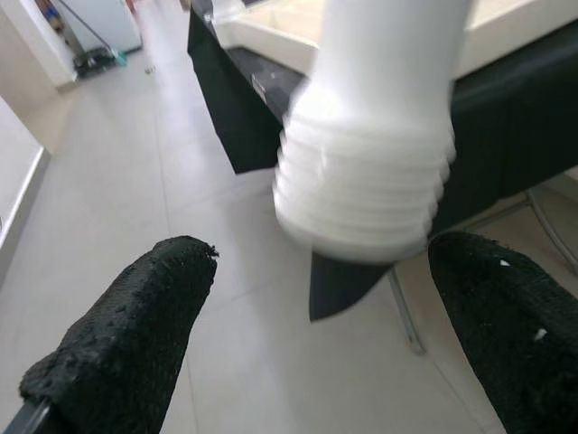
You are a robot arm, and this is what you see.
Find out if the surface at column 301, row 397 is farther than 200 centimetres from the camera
No.
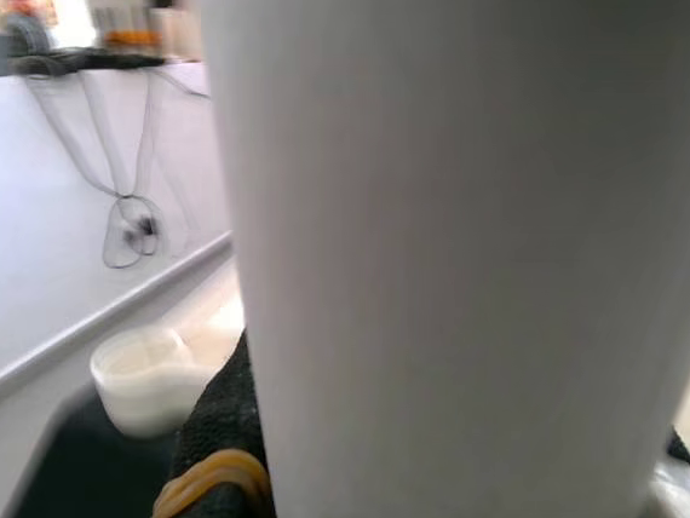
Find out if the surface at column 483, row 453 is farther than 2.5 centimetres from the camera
Yes.
